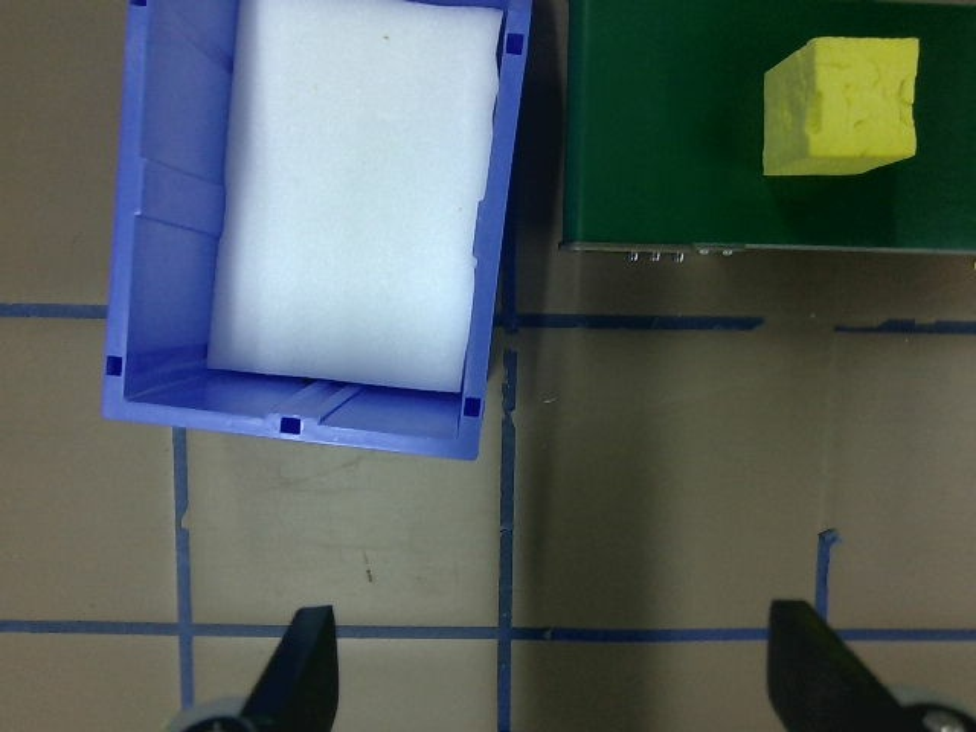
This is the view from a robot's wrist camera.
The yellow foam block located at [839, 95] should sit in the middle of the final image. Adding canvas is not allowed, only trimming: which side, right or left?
left
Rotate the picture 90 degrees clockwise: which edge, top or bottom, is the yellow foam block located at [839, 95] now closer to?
bottom
